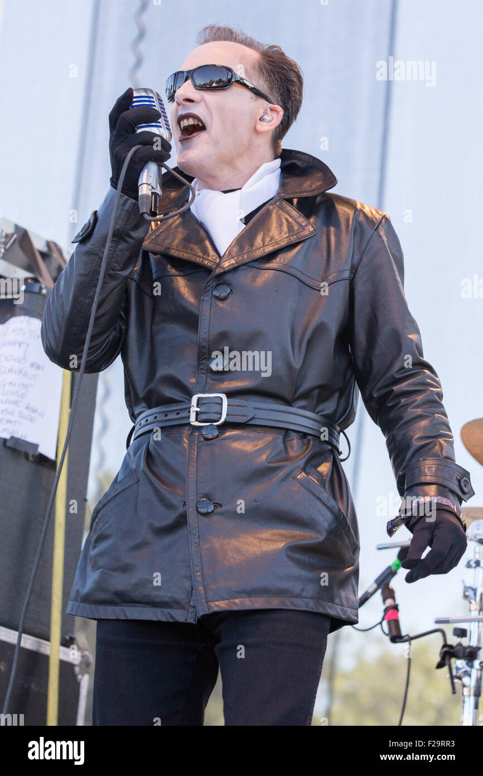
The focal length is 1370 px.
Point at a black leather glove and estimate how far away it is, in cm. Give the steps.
Position in the image: (132, 139)
Endpoints: (130, 87), (133, 199)
Size in pixels = sqrt((133 - 130)^2 + (199 - 87)^2) = 112 px
True size ≈ 16.1 cm
Depth = focal length * true size / size in pixels = 1370 * 16.1 / 112 = 196.9 cm
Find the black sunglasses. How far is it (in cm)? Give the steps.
Position in the image: (209, 80)
Endpoints: (167, 79), (269, 97)
Size in pixels = sqrt((269 - 167)^2 + (97 - 79)^2) = 104 px
True size ≈ 16.6 cm
Depth = focal length * true size / size in pixels = 1370 * 16.6 / 104 = 218.7 cm
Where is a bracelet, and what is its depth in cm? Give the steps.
Position in the image: (413, 515)
Endpoints: (389, 521), (455, 506)
Size in pixels = sqrt((455 - 389)^2 + (521 - 506)^2) = 68 px
True size ≈ 9.6 cm
Depth = focal length * true size / size in pixels = 1370 * 9.6 / 68 = 193.4 cm
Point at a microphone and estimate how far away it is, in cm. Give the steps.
Position in the image: (151, 167)
Endpoints: (149, 215), (151, 89)
Size in pixels = sqrt((151 - 149)^2 + (215 - 89)^2) = 126 px
True size ≈ 18.0 cm
Depth = focal length * true size / size in pixels = 1370 * 18.0 / 126 = 195.7 cm
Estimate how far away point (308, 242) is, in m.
2.095
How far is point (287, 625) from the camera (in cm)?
182.4
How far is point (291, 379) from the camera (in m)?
1.973
